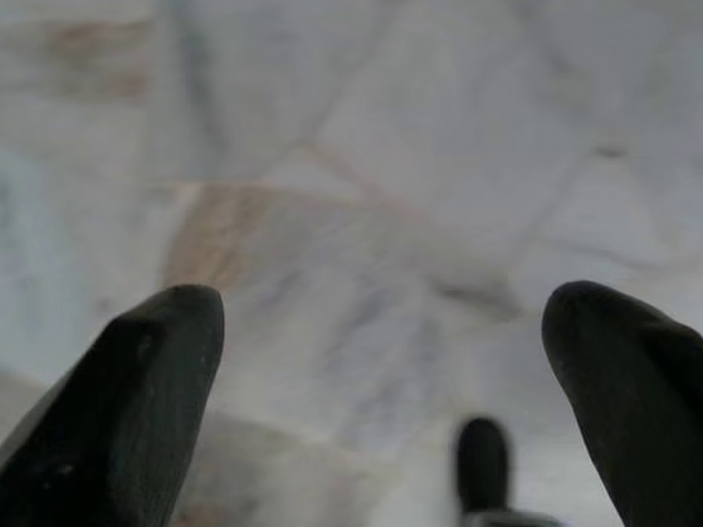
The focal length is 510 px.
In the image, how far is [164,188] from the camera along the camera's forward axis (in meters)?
0.784

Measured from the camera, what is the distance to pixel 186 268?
76.5 centimetres

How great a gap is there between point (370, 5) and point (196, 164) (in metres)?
0.354

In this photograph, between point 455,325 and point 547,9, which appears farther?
point 547,9

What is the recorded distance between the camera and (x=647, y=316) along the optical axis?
0.080m

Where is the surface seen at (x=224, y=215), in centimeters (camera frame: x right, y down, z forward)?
(-18.7, -7.0, 76.1)

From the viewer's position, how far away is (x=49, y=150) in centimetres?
81.9

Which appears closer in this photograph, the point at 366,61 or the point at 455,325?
the point at 455,325

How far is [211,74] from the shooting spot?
2.577ft

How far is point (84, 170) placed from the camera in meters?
0.807

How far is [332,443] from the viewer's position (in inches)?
27.37

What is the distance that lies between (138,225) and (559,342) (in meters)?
0.784

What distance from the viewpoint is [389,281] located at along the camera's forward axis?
0.695 m

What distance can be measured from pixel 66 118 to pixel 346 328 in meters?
0.561

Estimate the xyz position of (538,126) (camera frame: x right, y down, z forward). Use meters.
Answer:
(0.280, -0.205, 0.769)

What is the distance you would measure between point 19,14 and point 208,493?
81.2 cm

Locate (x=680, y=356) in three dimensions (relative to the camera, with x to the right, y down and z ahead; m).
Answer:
(0.044, 0.012, 0.068)

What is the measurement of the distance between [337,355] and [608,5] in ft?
2.217

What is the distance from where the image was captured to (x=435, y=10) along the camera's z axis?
780 mm

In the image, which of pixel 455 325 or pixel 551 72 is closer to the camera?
pixel 455 325

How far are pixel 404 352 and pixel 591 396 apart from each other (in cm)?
60.7
